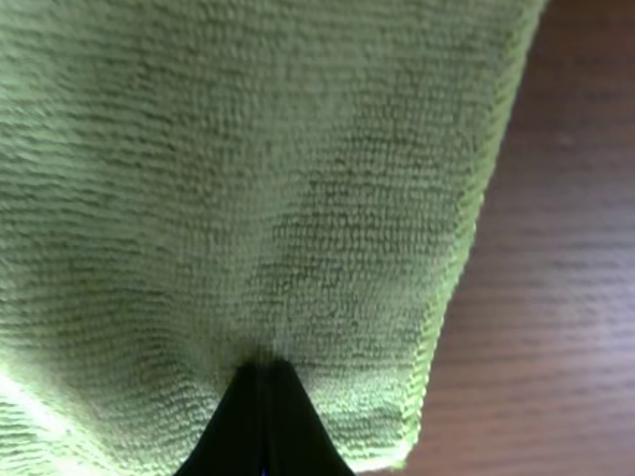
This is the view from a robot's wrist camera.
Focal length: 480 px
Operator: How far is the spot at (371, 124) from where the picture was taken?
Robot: 78 mm
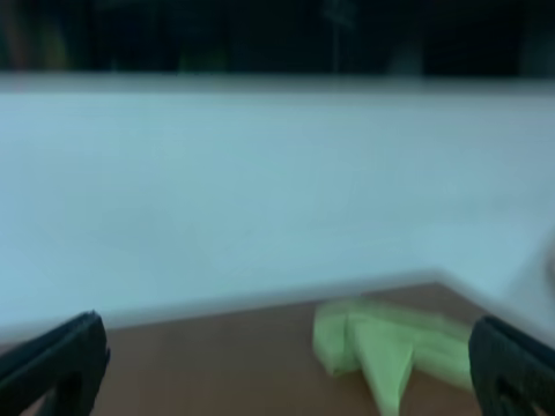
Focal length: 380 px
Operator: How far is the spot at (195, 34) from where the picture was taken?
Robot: 632 mm
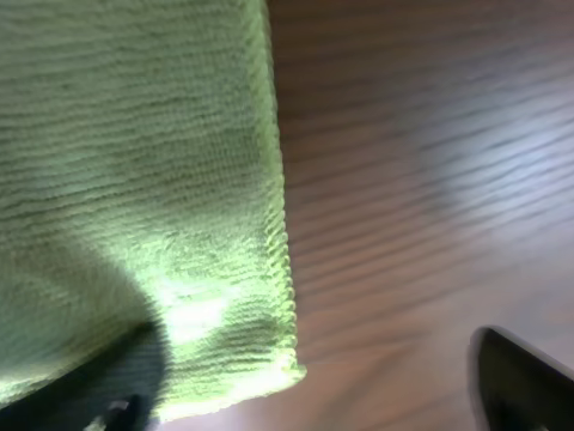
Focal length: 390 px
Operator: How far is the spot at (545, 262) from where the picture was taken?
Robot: 139 mm
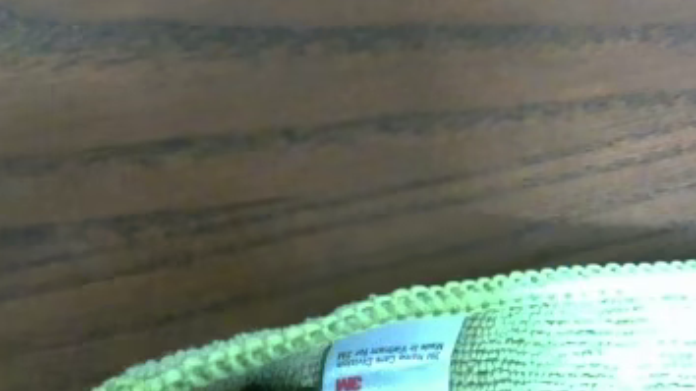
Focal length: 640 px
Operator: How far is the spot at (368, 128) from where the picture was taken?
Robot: 105 mm
